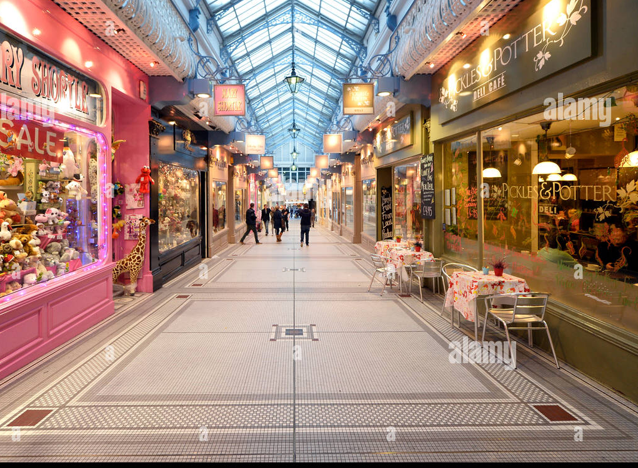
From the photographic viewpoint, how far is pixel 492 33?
16.9 feet

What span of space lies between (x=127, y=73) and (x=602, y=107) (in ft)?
20.4

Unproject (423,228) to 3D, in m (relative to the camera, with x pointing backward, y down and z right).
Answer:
(-8.31, -0.11, 2.07)

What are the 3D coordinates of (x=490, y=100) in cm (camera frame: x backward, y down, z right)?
(-522, -169, 215)

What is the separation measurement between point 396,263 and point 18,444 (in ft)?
18.2

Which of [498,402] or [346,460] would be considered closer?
[346,460]

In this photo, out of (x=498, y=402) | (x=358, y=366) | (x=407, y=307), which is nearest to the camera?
(x=498, y=402)

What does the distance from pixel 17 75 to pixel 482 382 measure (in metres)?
5.28

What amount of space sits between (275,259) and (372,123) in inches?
182

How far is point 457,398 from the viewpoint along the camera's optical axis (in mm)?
3478

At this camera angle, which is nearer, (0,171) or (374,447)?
(374,447)

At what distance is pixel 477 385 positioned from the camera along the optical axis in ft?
12.2

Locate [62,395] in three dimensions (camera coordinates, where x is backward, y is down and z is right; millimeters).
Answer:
(-3375, 1359, -2157)

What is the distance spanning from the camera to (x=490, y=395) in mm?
3532

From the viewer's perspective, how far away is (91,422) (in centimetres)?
296

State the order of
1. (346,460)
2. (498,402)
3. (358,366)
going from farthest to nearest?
1. (358,366)
2. (498,402)
3. (346,460)

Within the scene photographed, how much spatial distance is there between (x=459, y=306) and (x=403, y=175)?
19.4 ft

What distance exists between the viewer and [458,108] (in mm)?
6182

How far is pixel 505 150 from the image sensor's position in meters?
5.44

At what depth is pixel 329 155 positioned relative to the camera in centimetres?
2029

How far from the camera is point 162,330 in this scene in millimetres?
5138

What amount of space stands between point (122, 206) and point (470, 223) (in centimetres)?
578

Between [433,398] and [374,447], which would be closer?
[374,447]
